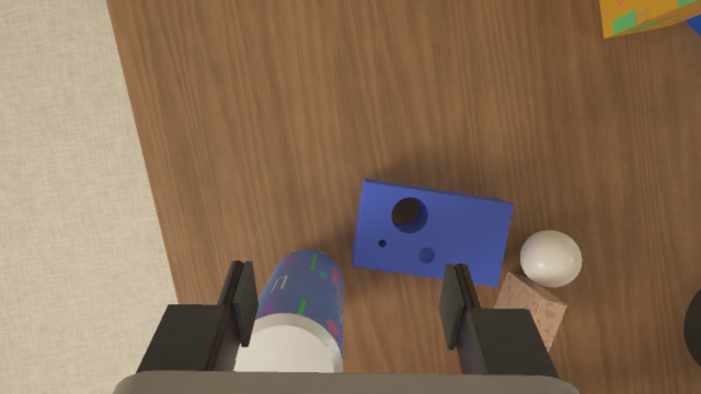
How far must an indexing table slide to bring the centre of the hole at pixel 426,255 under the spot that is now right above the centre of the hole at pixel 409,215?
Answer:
3 centimeters.
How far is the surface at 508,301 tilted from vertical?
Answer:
0 deg.
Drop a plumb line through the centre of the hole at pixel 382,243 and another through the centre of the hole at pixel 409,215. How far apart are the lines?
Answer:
3 centimeters.
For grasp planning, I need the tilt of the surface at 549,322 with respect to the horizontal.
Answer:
0 deg.
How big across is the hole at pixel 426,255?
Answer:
1 centimeter.
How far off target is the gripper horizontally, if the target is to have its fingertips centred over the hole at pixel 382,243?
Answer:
3 centimeters.
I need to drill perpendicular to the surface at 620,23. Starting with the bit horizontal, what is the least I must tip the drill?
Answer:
0 deg.
